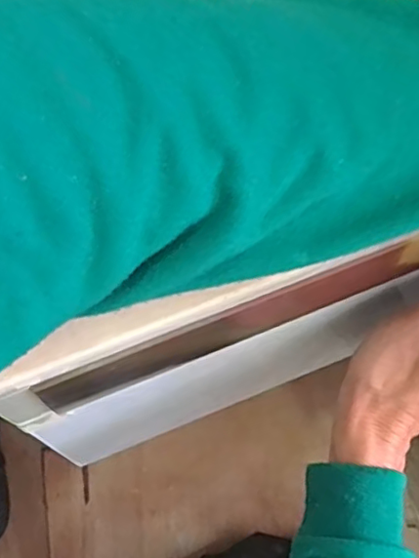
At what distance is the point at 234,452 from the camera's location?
749mm

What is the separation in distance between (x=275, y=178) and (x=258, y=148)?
0.035ft

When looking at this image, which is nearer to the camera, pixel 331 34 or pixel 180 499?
pixel 331 34

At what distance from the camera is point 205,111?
13.7 cm

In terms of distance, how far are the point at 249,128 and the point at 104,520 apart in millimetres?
679

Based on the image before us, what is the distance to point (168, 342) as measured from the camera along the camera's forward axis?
0.267 meters

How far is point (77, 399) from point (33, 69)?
0.195 meters

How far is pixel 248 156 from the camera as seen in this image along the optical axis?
14.6cm

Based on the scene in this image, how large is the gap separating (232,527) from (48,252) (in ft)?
2.161

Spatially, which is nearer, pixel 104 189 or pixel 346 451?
pixel 104 189

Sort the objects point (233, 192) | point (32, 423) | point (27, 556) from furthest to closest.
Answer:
point (27, 556), point (32, 423), point (233, 192)

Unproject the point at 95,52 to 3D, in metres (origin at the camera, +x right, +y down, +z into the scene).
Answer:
(-0.023, -0.046, 0.124)

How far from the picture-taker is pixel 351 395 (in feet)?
1.087

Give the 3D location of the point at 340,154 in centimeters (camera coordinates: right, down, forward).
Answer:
(3.2, -3.1, 15.6)

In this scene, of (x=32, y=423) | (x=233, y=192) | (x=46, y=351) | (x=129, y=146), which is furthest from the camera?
(x=32, y=423)

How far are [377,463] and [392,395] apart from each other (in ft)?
0.121

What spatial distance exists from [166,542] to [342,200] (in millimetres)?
642

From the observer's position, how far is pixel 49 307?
0.516 ft

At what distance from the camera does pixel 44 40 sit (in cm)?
12.1

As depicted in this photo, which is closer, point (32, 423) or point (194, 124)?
point (194, 124)

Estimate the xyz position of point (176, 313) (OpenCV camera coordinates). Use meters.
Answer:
(-0.014, 0.015, 0.251)

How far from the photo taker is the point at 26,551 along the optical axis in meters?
0.695

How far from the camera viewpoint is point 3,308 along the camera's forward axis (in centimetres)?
14.8
